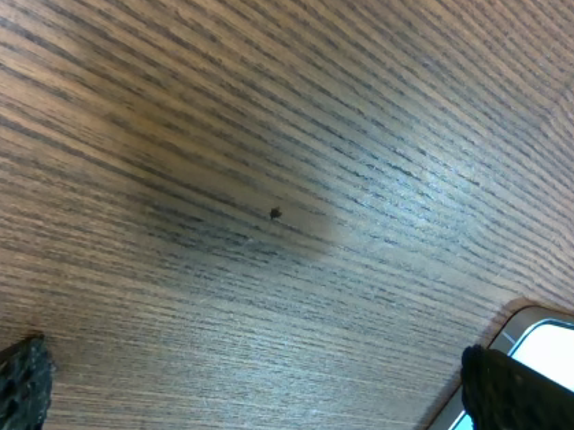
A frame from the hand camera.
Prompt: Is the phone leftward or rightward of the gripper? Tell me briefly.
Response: right

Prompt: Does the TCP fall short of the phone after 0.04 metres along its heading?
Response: yep

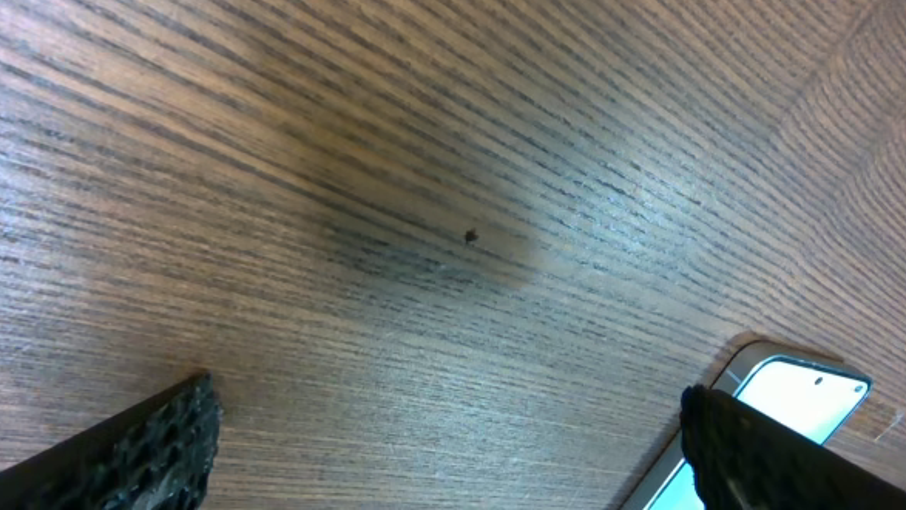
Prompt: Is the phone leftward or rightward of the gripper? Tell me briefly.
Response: right

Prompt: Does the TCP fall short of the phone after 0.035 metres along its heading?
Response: yep

